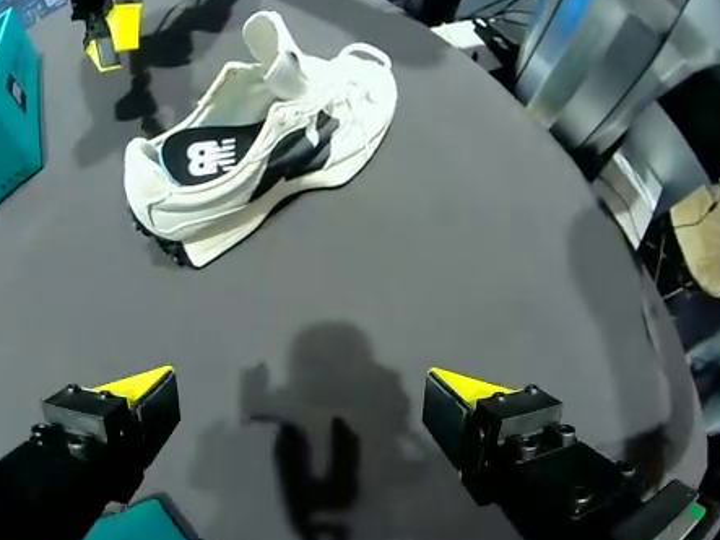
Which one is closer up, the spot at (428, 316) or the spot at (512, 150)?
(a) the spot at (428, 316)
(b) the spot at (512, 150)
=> (a)
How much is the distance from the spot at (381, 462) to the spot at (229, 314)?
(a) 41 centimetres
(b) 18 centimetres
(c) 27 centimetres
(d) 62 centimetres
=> (b)
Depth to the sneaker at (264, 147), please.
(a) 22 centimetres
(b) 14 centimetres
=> (a)
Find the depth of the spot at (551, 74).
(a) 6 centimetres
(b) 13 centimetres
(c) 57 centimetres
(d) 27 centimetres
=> (c)
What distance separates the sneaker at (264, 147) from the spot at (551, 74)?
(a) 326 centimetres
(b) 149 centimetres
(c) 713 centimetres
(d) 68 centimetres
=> (d)
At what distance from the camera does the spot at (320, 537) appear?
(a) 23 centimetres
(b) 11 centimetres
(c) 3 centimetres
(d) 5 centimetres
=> (a)
